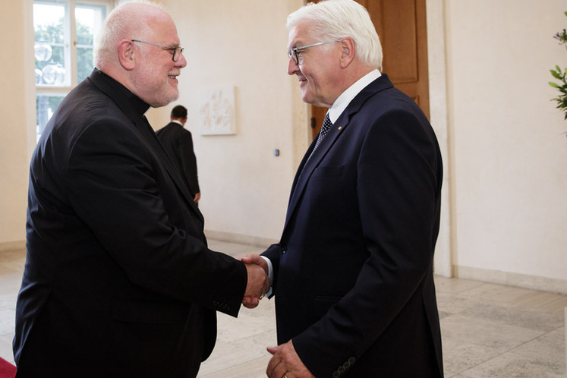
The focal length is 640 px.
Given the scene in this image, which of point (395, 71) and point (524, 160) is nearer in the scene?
point (524, 160)

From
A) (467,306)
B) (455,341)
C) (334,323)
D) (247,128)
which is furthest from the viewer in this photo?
(247,128)

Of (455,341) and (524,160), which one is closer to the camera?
(455,341)

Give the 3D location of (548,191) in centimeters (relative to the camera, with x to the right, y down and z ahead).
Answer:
(244, 2, 606)

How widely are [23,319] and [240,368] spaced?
2.61 meters

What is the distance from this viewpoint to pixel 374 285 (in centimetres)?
166

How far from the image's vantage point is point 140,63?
2.06 meters

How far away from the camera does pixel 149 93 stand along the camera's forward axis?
2.09 meters

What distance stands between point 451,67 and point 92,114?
553 cm

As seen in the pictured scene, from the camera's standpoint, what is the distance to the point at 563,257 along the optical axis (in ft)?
19.7

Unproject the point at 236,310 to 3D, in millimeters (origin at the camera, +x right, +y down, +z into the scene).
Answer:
(-148, 379, 2022)

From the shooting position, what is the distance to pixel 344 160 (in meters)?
1.80

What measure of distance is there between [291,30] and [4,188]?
8028mm

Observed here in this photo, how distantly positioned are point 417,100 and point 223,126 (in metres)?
3.28

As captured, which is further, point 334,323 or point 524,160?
point 524,160

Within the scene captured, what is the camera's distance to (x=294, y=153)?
846cm

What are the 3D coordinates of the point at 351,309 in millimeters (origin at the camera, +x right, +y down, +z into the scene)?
(175, 310, 1680)

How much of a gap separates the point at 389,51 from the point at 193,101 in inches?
146

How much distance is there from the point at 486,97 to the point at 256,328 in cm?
323

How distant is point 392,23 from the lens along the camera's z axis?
7268 millimetres

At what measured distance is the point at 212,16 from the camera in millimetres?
9516

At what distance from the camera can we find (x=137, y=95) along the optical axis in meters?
2.09

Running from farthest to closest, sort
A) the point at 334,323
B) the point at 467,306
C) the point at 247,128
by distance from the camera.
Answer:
the point at 247,128
the point at 467,306
the point at 334,323
